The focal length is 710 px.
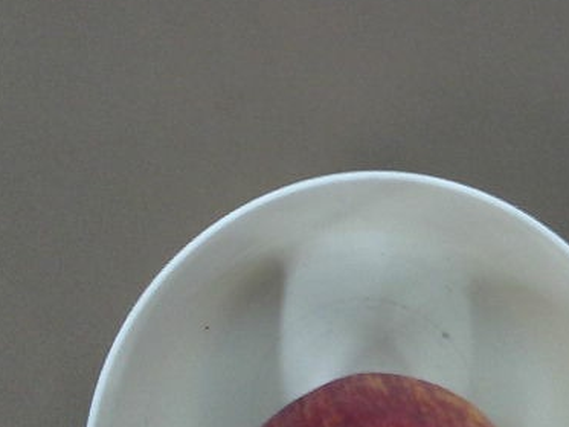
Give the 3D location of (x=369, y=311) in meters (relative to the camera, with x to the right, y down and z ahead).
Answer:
(0.023, 0.026, 0.187)

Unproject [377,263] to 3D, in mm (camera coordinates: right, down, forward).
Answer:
(24, 13, 183)

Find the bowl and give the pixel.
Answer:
(173, 372)

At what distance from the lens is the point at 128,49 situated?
0.670 feet

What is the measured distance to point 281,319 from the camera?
0.611 feet

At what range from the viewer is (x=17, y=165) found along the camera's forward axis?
0.668 feet

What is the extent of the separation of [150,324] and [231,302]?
0.024 m

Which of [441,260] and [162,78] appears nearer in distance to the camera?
[441,260]

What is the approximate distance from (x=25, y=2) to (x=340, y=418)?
14.9 centimetres

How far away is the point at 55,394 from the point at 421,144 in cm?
12.2

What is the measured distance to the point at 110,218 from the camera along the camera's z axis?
0.202 metres

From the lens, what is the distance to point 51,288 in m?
0.201

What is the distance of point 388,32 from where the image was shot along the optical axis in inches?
8.01

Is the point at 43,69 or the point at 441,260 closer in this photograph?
the point at 441,260

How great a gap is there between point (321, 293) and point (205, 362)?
34 millimetres

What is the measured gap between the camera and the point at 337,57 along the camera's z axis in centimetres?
20.4

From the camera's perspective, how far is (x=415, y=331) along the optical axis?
0.187m
